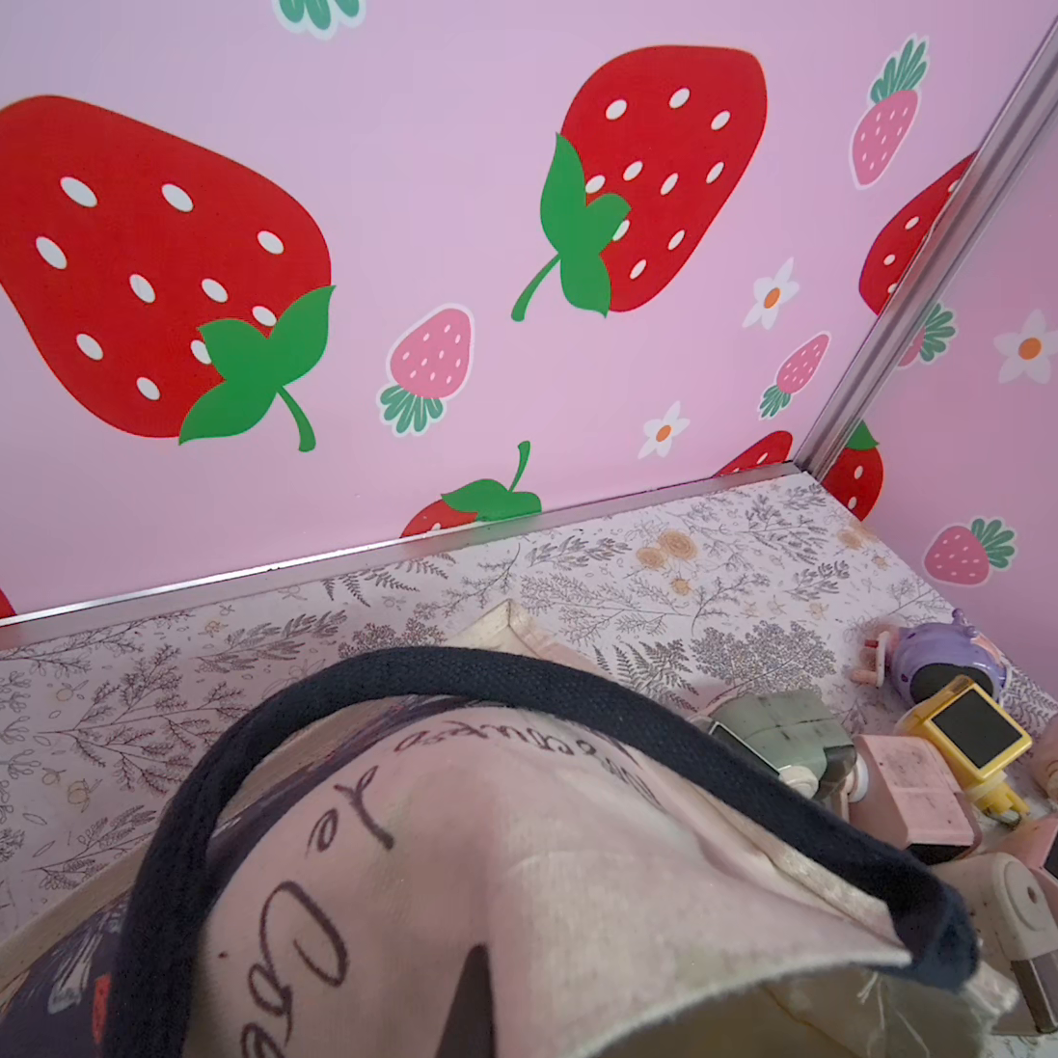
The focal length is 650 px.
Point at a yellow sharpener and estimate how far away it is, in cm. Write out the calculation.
Pixel: (970, 729)
Edges: (955, 776), (1011, 718)
Span in pixels = √((1011 - 955)² + (776 - 718)²) = 81 px
Physical span ≈ 5.5 cm
Distance = focal length × physical span / span in pixels = 650 × 5.5 / 81 = 44.1 cm
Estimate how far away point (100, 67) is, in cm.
28.7
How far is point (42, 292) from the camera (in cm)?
33.2
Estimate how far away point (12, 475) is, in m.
0.382
